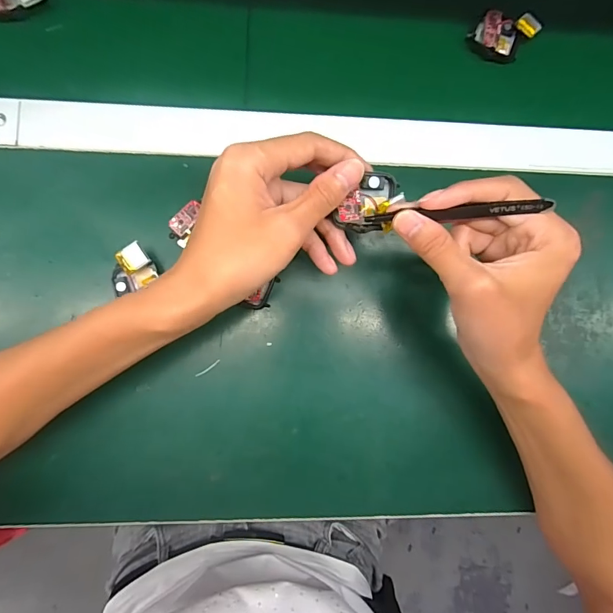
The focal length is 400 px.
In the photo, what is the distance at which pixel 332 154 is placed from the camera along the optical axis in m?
0.250

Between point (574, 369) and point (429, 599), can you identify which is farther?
point (429, 599)

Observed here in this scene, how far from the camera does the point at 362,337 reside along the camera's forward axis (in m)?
0.337

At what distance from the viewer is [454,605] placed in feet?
3.349

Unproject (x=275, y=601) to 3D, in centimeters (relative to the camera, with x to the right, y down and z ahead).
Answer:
(-2.7, 25.7, 35.3)

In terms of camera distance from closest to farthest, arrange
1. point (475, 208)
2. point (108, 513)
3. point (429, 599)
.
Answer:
1. point (475, 208)
2. point (108, 513)
3. point (429, 599)

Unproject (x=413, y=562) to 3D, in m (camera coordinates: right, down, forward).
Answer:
(0.276, 0.656, 1.028)

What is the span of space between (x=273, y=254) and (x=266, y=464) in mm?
190

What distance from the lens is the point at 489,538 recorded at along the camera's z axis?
1.037 meters

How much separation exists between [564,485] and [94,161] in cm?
43.8

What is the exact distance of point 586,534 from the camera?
282 millimetres

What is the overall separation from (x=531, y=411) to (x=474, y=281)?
0.105 metres

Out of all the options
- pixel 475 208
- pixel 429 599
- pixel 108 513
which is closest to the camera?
pixel 475 208

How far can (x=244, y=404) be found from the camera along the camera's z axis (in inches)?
13.12

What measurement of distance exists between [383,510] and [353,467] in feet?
0.150

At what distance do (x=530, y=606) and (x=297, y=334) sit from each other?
3.827 feet

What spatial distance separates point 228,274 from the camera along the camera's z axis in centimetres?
22.7

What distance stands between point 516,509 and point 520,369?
0.163 m

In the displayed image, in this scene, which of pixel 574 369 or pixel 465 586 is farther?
pixel 465 586

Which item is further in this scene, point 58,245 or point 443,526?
point 443,526

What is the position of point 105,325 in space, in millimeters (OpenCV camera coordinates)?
(-114, 11, 233)

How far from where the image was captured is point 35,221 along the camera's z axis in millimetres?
331

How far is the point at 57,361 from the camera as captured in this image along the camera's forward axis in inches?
9.32
